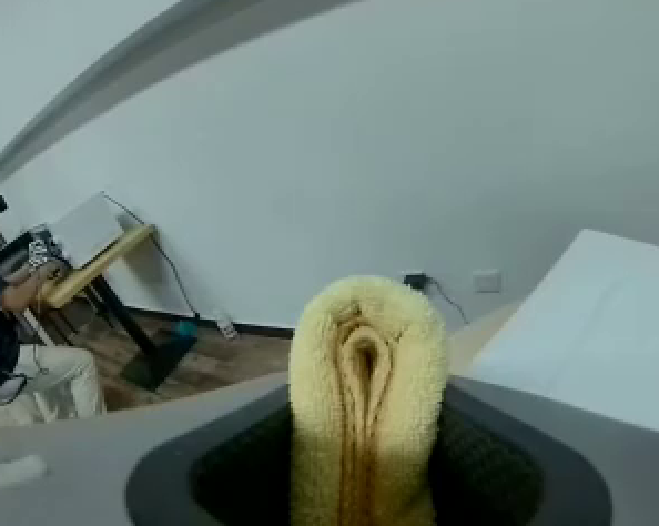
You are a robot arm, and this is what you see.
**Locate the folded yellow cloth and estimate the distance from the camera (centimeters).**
column 367, row 420, 8.6 cm

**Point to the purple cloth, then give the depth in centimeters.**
I don't see any purple cloth in this image.

